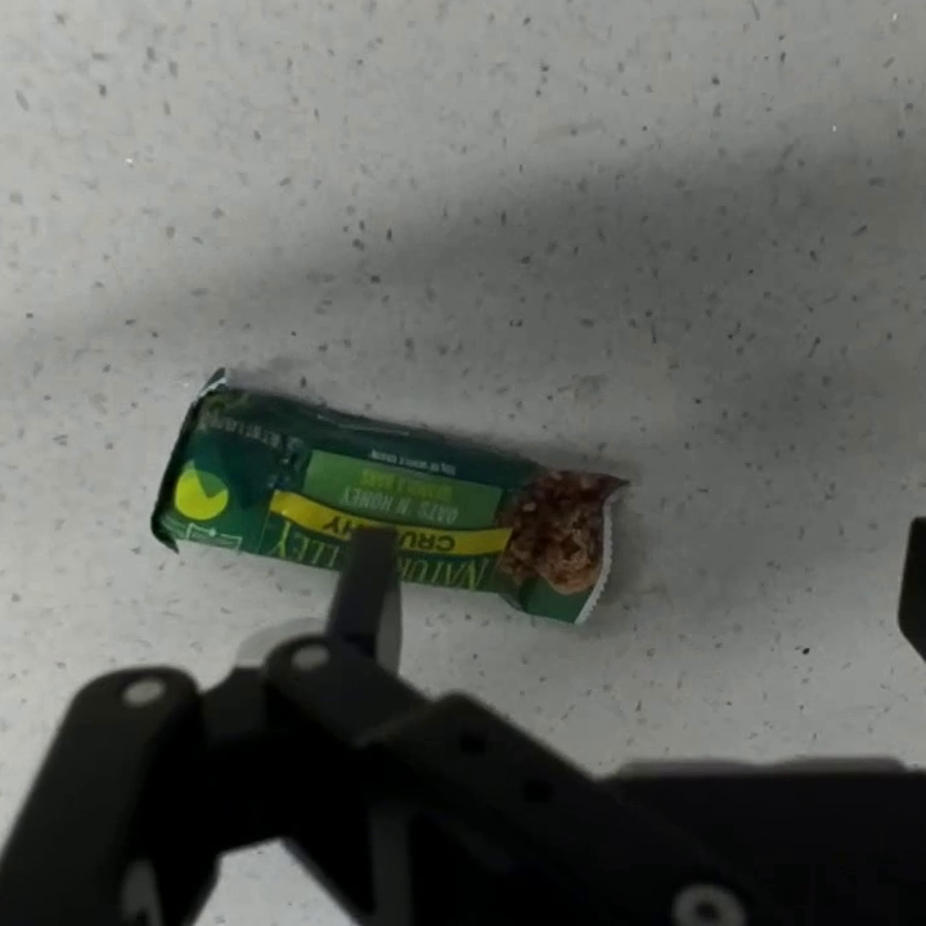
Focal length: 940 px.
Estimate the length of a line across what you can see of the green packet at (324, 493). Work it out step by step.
Actual size ≈ 12.6 cm
Edges: (172, 452), (608, 571)
Size in pixels = √((608 − 172)² + (571 − 452)²) = 452 px
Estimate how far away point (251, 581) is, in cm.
27.7
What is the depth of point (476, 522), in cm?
25.5
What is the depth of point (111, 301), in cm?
23.6
